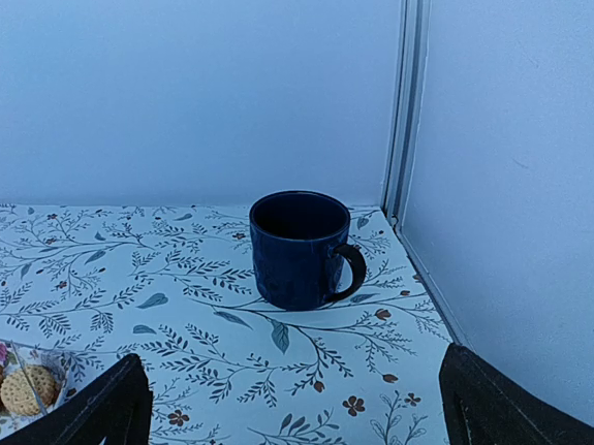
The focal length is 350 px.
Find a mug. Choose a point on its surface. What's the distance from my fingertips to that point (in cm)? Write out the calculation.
Where the fingertips would meet: at (296, 375), depth ≈ 9.3 cm
Mug: at (301, 227), depth ≈ 35.5 cm
Ahead = object depth − fingertip depth = 35.5 − 9.3 = 26.2 cm
Right of the fingertips ≈ 0.8 cm
Down from the fingertips ≈ -2.0 cm
Distance = √(ahead² + right² + down²) = √(26.2² + 0.8² + (-2.0)²) = 26.3 cm
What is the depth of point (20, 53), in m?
0.39
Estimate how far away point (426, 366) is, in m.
0.25
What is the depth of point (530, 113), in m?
0.24
